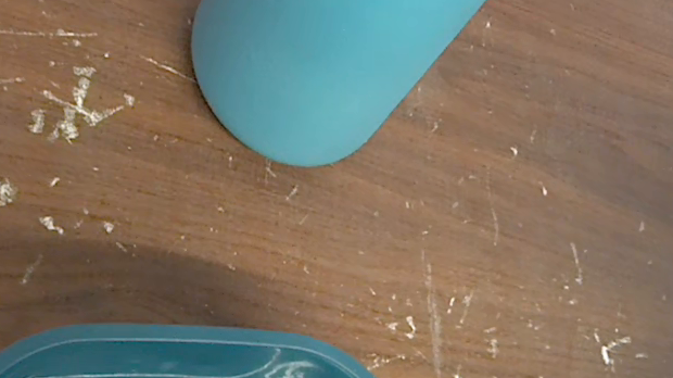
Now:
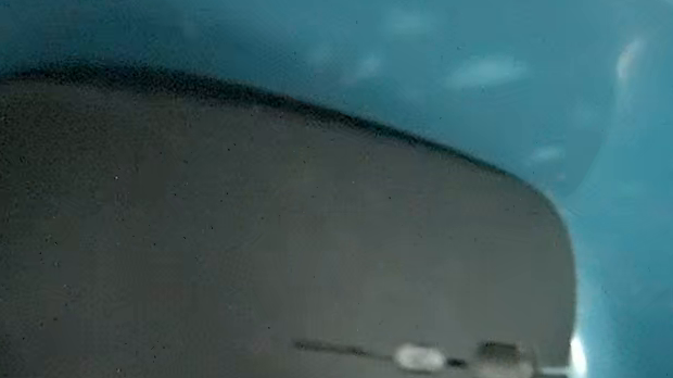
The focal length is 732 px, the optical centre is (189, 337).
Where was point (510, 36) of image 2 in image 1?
[163, 356]
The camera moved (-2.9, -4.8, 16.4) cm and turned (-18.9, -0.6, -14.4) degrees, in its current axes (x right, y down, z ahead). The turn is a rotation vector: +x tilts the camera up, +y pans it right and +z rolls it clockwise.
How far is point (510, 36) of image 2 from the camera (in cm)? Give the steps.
Match in image 1: (163, 356)
Lens distortion: small, but non-square pixels can throw off triangulation
Depth by eye ≈ 7.2 cm
